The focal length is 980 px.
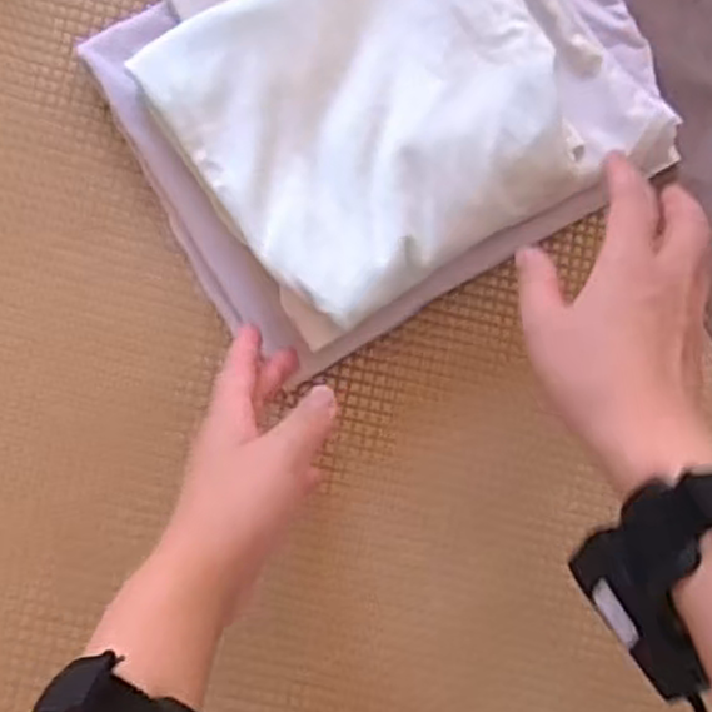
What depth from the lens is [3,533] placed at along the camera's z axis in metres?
0.478

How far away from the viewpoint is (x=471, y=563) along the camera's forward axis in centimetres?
49.7

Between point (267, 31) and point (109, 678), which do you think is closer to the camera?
point (109, 678)

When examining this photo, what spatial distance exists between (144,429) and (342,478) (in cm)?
10.3

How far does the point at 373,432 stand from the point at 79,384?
0.151 metres

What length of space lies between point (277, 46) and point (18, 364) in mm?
203

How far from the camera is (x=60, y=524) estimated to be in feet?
1.583

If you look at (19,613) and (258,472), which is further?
(19,613)

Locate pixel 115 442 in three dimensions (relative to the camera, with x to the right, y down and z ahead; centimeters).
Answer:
(-12.2, 4.4, 48.9)

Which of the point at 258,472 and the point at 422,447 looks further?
the point at 422,447

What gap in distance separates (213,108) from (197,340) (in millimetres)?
116

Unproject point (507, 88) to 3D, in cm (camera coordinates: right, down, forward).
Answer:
(7.1, -12.6, 46.5)

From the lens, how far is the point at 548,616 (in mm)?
494

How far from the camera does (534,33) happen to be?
1.529 feet

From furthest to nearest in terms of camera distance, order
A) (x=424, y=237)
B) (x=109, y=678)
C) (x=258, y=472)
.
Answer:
(x=424, y=237), (x=258, y=472), (x=109, y=678)

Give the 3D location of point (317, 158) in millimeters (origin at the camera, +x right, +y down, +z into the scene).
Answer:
(-19, -96, 474)

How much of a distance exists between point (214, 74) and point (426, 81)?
4.00 inches

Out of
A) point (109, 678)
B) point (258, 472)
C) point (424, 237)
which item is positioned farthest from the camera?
point (424, 237)

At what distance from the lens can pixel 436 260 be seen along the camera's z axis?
1.543ft

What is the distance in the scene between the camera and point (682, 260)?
0.413 m

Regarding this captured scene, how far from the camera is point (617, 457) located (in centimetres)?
35.8

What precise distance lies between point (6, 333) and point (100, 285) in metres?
0.052

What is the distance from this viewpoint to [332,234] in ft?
1.524
